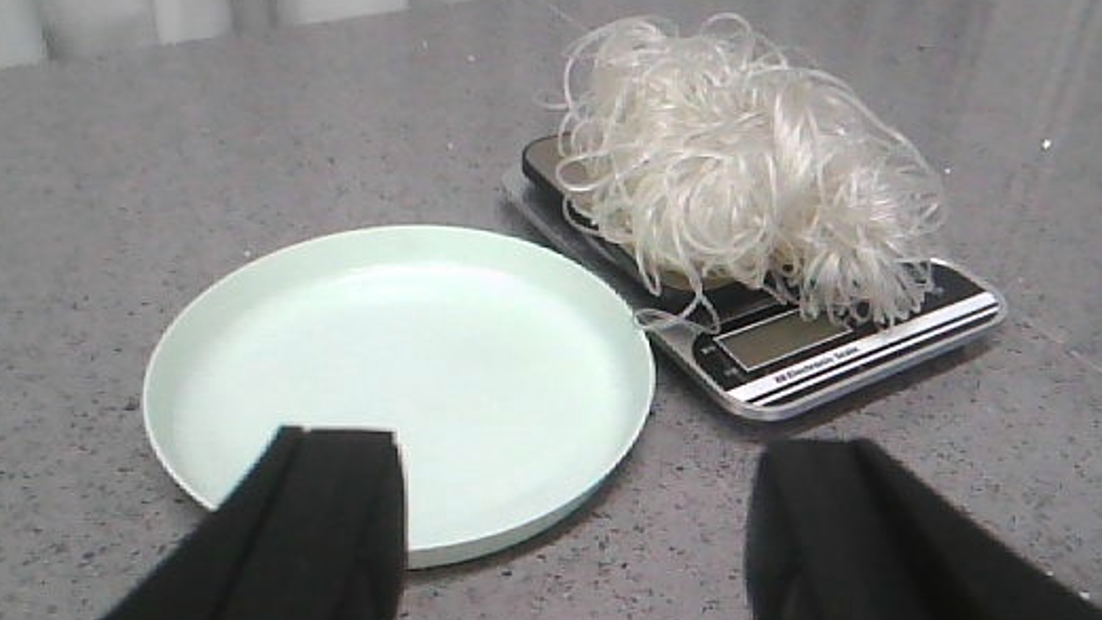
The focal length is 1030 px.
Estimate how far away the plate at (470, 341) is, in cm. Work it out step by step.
Actual size ≈ 18.2 cm
Opposite edges: (177, 318), (627, 450)
Size in pixels = √((627 - 177)² + (450 - 318)²) = 469 px
Distance from the camera = focal length · actual size / size in pixels = 1030 · 18.2 / 469 = 40.0 cm
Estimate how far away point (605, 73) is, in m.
0.455
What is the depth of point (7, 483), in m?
0.355
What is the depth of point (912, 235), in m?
0.407
